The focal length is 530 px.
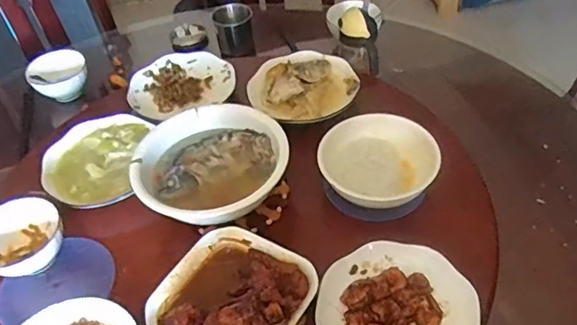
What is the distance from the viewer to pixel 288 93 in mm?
918

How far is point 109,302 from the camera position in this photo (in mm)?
673

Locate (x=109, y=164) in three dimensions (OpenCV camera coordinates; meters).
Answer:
(-0.276, 0.004, 0.828)

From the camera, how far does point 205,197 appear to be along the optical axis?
29.03 inches

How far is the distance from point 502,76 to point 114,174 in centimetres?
75.9

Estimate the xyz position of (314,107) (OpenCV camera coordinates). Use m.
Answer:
(0.045, -0.093, 0.900)

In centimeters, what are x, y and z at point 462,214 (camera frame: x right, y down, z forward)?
(24.2, 7.2, 72.1)

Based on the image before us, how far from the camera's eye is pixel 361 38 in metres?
0.962

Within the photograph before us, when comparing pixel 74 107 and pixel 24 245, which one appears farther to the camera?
pixel 74 107

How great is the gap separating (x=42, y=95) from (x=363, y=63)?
0.619m

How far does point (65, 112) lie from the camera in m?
1.078

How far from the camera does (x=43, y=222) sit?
76.4 cm

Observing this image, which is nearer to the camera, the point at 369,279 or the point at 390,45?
the point at 369,279

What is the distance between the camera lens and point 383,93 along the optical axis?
936 millimetres

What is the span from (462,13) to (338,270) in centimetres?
222.4

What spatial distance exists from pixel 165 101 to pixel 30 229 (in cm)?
31.2

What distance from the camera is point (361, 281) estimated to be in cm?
64.6

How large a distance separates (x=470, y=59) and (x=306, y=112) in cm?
41.5

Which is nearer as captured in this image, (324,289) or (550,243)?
(324,289)

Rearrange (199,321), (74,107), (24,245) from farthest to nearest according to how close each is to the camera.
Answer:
(74,107)
(24,245)
(199,321)

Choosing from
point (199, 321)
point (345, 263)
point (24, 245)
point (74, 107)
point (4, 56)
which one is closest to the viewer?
point (199, 321)

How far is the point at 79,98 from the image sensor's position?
3.530ft

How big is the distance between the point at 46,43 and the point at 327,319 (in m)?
1.263
